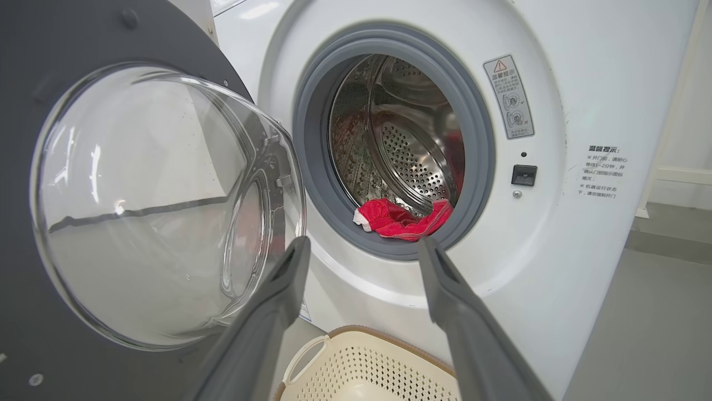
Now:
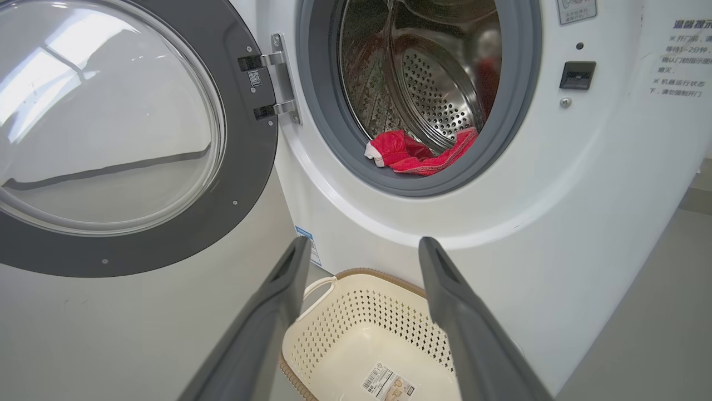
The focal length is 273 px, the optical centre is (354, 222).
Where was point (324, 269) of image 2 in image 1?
[316, 326]
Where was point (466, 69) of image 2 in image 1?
[436, 140]
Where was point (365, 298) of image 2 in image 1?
[356, 355]
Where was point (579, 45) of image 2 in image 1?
[523, 154]
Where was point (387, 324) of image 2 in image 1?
[379, 380]
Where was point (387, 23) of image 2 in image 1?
[368, 101]
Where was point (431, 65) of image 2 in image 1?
[406, 136]
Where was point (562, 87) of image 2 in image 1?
[513, 183]
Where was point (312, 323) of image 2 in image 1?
[306, 384]
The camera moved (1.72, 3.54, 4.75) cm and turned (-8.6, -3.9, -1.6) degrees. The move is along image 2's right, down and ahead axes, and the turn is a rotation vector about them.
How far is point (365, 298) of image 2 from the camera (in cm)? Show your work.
In image 1: (356, 355)
Lens distortion: small
With the camera's turn undone = (356, 355) rotated by (8.6, 3.9, 1.6) degrees = (371, 308)
Parallax in y = 308 - 298 = 10 px
Pixels from centre = 308 - 222 = 86 px
Depth = (focal length * move down - pixels from centre * move ahead) / parallax = (273 * 3.54 - 86 * 4.75) / 10 = (966.42 - 408.5) / 10 = 557.92 / 10 = 55.8 cm
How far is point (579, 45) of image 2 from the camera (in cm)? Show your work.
In image 1: (523, 154)
Lens distortion: too large to triangulate
Depth by eye: about 20.9 cm
